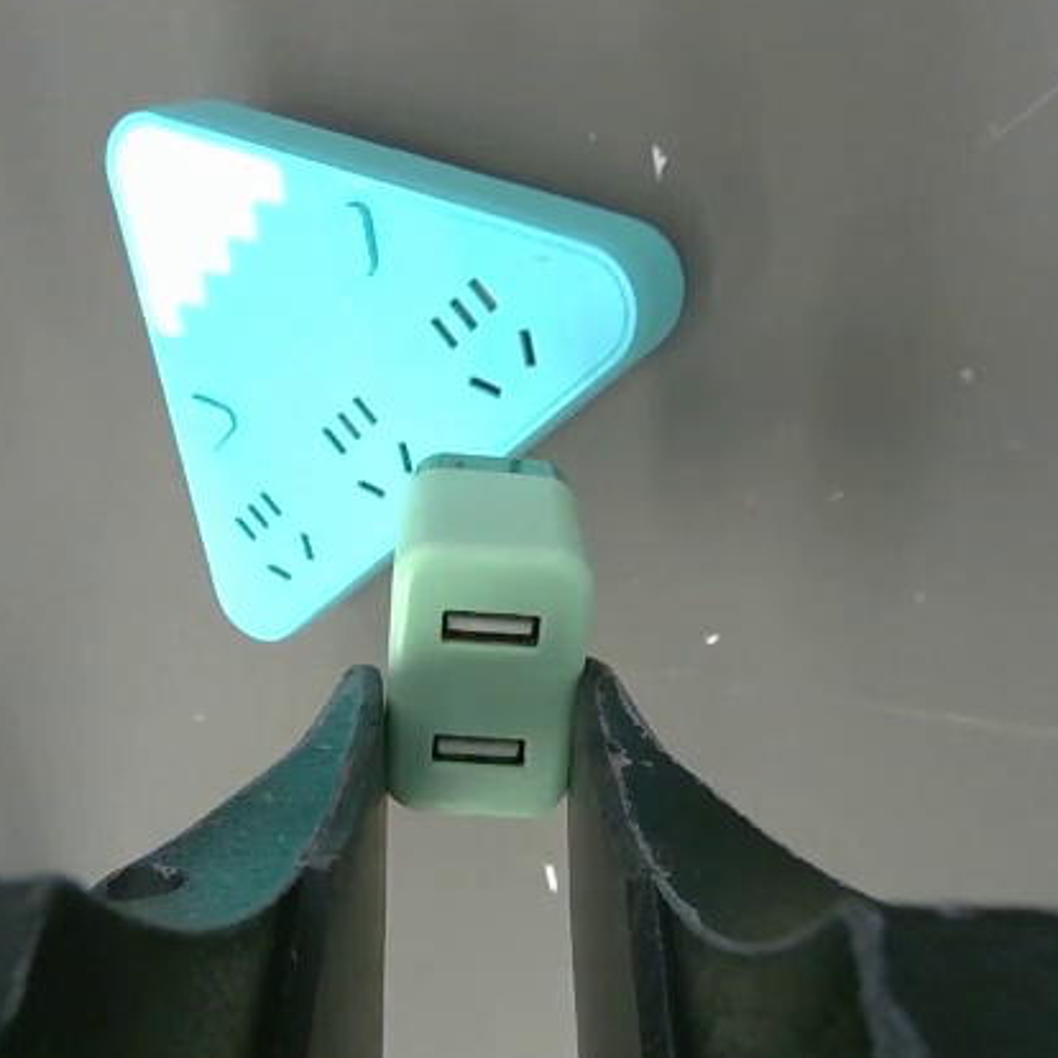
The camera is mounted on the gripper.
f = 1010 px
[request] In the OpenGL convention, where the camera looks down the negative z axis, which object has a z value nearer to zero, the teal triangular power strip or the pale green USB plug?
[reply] The pale green USB plug.
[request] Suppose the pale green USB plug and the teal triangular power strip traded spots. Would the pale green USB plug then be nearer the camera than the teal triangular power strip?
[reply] No.
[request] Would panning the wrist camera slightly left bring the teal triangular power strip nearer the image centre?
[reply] Yes.
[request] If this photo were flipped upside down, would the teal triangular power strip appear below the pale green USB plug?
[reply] Yes.
